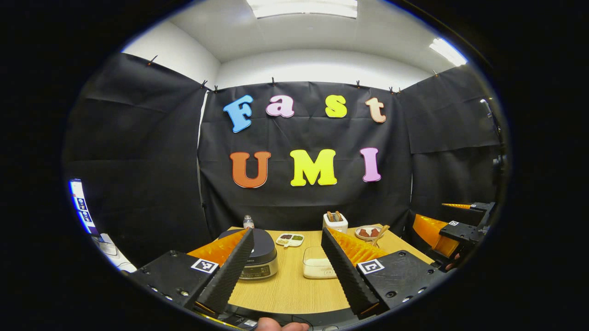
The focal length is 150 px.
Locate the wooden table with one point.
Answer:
[289, 293]

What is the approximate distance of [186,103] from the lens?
2.636 feet

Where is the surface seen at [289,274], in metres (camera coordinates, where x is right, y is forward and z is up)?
(-0.022, 0.447, -0.496)

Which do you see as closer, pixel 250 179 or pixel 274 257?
pixel 274 257

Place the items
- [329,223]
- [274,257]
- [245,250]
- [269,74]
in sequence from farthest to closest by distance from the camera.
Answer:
[269,74], [329,223], [274,257], [245,250]

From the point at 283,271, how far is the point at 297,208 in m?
0.574

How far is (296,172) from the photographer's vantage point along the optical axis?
1.056 m

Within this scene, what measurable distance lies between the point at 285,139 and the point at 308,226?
29.51 inches

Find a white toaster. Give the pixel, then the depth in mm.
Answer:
(335, 223), 695 mm

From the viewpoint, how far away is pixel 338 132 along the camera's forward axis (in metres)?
1.044

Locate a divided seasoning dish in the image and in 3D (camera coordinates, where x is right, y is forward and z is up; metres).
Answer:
(289, 239), at (-0.031, 0.771, -0.480)

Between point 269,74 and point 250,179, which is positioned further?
point 269,74

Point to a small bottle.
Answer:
[248, 222]

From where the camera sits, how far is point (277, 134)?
3.528 feet

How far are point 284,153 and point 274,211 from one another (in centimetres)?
48.8

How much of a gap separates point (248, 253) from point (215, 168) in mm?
1080

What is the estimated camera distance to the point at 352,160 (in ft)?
3.324

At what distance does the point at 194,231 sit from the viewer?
33.58 inches

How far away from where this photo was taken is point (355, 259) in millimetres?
78

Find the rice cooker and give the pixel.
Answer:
(258, 255)

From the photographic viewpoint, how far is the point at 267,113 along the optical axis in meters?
1.069

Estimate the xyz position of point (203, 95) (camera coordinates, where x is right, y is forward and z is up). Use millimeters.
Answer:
(-807, 966, 718)
